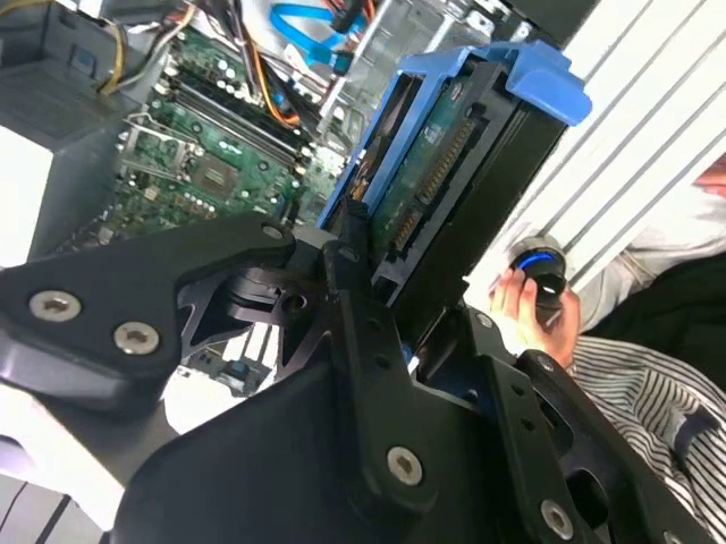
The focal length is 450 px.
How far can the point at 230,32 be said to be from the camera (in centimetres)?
35.9

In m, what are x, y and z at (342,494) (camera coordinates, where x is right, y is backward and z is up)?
(-0.003, -0.064, -0.032)

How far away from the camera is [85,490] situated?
6.2cm

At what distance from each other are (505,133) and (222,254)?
0.069 meters

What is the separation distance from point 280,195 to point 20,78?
9.55 inches

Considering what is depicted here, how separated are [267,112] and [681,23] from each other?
395mm

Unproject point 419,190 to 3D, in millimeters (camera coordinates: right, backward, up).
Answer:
(15, -119, 21)

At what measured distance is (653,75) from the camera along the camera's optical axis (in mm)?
434

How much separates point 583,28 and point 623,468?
44.7cm

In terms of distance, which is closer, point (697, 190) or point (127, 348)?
point (127, 348)

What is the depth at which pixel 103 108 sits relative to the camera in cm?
41.1

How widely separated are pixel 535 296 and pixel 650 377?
0.449 meters

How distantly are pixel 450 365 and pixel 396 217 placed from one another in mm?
43

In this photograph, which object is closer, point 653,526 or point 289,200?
point 653,526

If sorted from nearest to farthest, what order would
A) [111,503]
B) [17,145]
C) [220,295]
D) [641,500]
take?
1. [111,503]
2. [641,500]
3. [220,295]
4. [17,145]

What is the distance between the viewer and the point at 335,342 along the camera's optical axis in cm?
8.7

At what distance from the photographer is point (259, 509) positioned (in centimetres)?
5.7

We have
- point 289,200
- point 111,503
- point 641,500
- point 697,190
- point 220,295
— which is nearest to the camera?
point 111,503

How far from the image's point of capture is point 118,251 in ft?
0.264

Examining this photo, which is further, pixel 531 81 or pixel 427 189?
pixel 427 189

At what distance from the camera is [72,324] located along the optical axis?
0.063 metres

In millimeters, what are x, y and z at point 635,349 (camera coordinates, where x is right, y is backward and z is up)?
(501, -812, -145)

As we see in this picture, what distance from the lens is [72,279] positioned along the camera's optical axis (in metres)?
0.070
